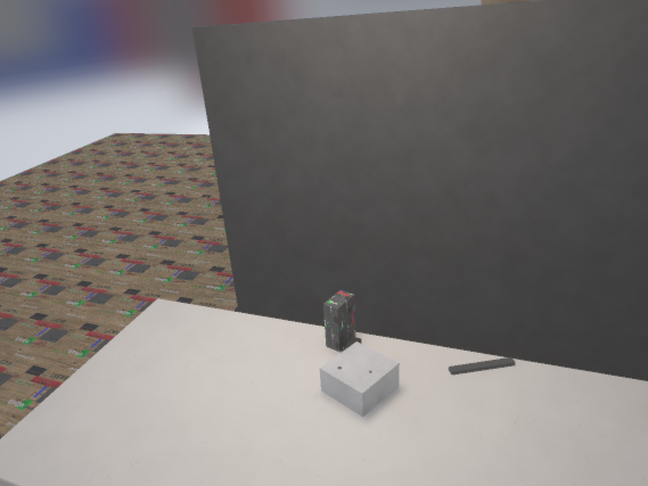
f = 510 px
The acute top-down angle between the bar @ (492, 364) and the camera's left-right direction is 11°.
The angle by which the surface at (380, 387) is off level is 89°.
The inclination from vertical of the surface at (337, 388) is 0°.
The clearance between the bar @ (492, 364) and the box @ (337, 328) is 18.7 cm.
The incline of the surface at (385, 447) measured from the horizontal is 0°.
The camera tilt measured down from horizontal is 26°.
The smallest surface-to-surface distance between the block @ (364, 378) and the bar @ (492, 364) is 9.6 cm.
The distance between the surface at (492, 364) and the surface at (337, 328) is 27.5 cm.
